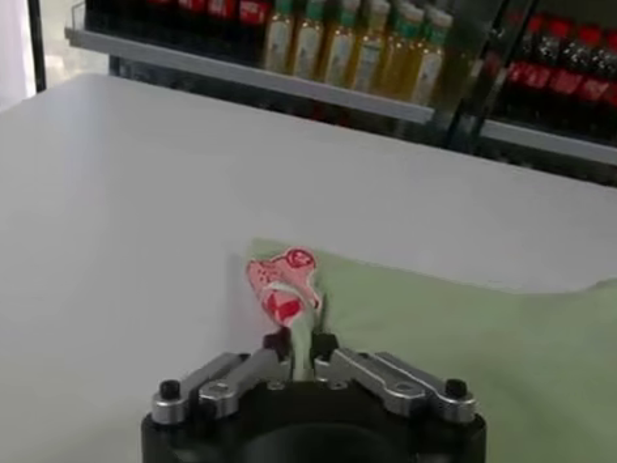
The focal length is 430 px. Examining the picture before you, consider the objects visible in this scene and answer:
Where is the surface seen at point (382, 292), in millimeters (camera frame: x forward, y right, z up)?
(281, 47, -39)

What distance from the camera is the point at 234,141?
429mm

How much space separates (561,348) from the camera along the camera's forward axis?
27.4 centimetres

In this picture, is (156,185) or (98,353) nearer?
(98,353)

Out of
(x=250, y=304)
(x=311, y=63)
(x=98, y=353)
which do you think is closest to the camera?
(x=98, y=353)

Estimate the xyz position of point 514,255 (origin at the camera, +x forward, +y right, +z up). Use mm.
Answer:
(357, 163, -19)

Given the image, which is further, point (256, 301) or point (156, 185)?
point (156, 185)

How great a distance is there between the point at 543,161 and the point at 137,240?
129.0 centimetres

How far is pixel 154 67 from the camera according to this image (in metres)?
1.190

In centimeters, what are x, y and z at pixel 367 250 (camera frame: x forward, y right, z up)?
(31.5, 4.2, -1.4)

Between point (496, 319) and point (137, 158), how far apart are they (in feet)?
0.981

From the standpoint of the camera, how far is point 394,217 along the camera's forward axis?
366 mm

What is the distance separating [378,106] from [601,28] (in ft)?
1.808

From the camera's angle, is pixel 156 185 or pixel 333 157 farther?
pixel 333 157

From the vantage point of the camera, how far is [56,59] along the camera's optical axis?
150.4cm

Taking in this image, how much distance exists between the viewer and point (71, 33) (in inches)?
38.05

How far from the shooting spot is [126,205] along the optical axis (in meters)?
0.296

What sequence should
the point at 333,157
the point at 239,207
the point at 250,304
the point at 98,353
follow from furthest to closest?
the point at 333,157, the point at 239,207, the point at 250,304, the point at 98,353

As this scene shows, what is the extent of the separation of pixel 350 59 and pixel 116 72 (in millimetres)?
682

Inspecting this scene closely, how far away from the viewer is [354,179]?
16.24 inches

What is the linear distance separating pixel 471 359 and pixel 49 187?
0.982 feet

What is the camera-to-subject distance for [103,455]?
154mm

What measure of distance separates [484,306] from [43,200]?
0.304 m
